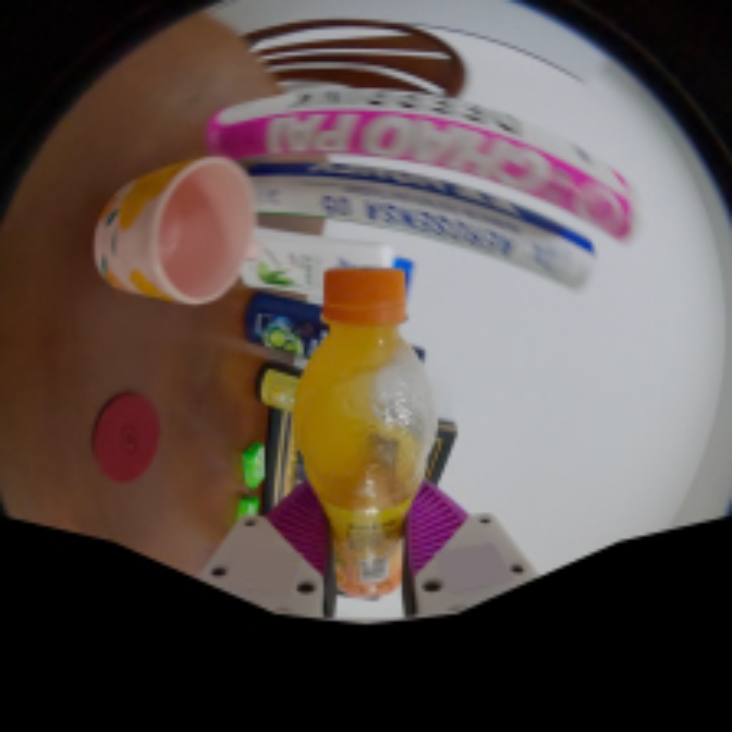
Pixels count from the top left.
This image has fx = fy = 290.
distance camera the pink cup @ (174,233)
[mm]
179 mm

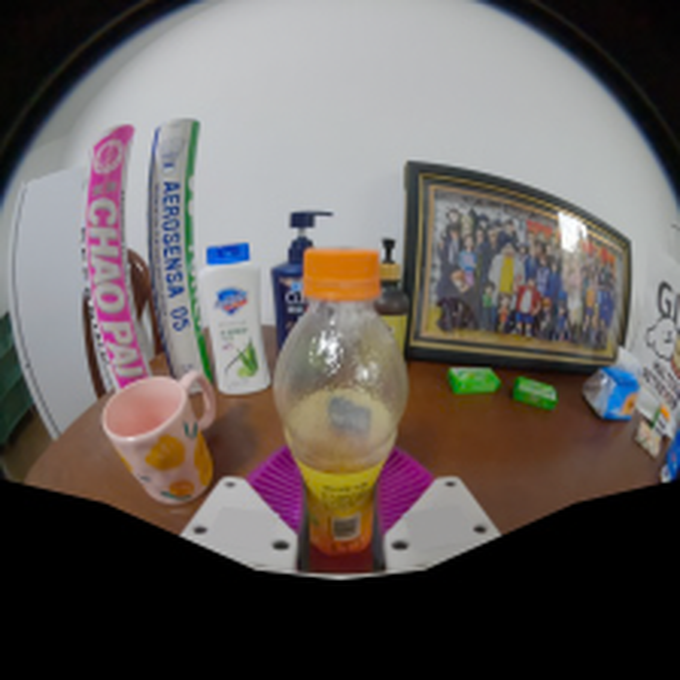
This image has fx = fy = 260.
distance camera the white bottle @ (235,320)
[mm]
318 mm

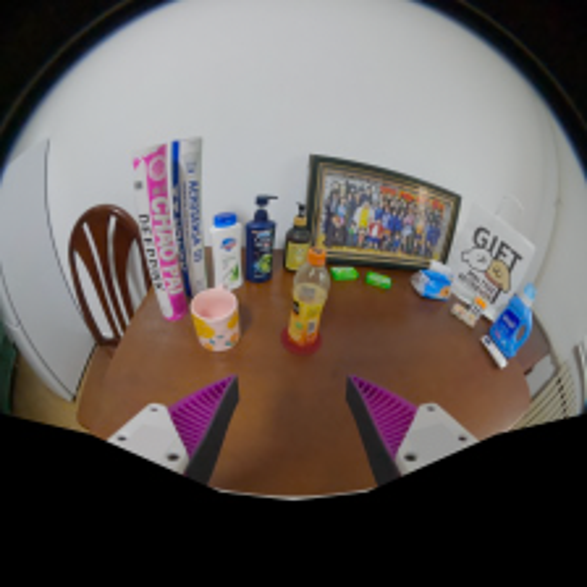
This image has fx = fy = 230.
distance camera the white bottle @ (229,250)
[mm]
540 mm

